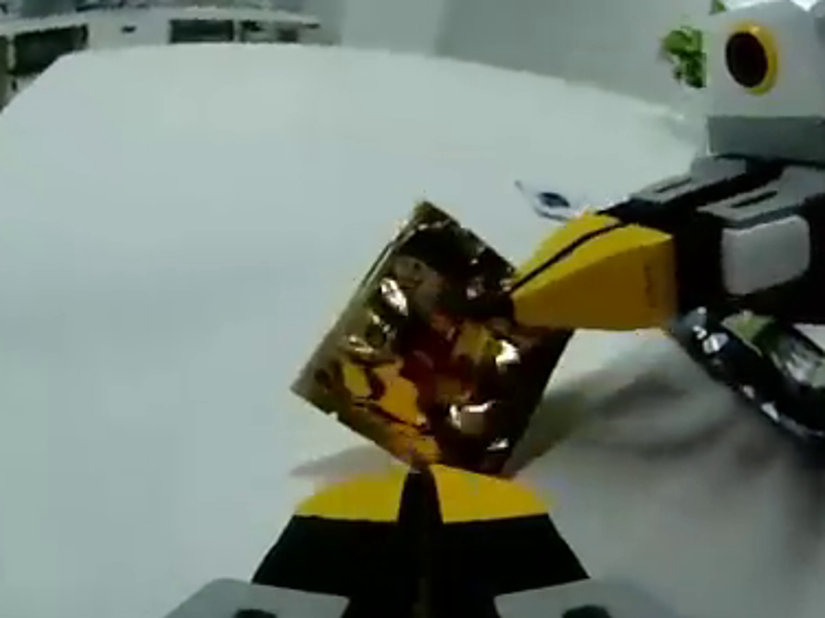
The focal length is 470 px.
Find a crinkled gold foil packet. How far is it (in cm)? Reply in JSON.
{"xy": [437, 382], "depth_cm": 12.5}
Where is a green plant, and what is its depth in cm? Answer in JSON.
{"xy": [681, 47], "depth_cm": 96.0}
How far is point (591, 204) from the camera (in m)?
0.35
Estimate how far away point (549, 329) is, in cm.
13.7
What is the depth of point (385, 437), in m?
0.12
